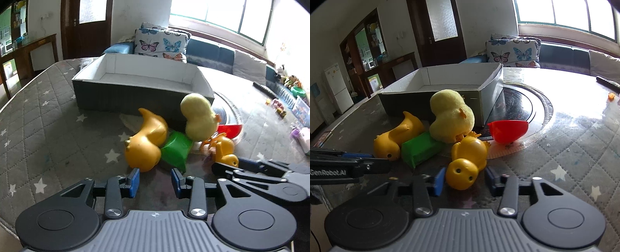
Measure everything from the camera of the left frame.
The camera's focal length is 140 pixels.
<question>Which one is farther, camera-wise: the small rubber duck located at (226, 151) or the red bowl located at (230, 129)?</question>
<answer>The red bowl is farther.</answer>
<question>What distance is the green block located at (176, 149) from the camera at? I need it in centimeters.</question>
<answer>20.0 centimeters, roughly.</answer>
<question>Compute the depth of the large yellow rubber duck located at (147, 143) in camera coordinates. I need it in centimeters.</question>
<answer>18.2 centimeters.</answer>
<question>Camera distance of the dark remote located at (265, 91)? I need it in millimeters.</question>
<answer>Roughly 544 millimeters.</answer>
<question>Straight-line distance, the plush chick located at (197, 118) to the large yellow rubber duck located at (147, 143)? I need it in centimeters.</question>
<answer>9.1 centimeters</answer>
